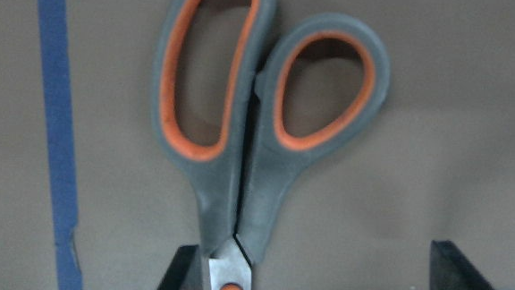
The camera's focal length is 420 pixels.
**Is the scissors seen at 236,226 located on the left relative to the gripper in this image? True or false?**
True.

